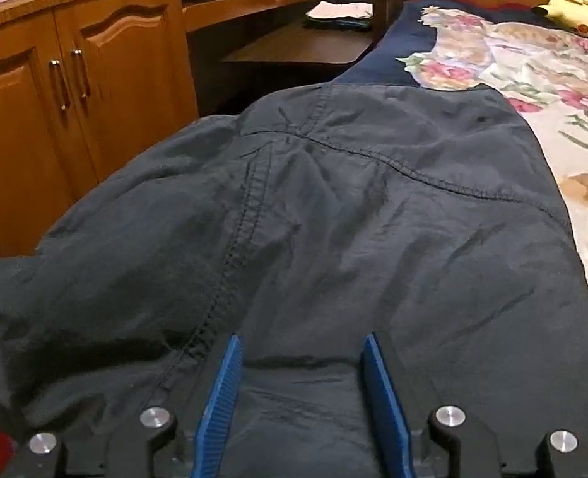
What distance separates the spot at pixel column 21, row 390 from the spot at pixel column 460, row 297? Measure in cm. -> 16 centimeters
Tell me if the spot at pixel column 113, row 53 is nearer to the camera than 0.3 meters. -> no
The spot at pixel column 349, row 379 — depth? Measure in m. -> 0.11 meters
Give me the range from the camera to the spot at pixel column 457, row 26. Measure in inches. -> 45 inches
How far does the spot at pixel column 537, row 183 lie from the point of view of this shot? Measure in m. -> 0.20 meters
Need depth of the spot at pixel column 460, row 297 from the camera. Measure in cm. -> 13 centimeters
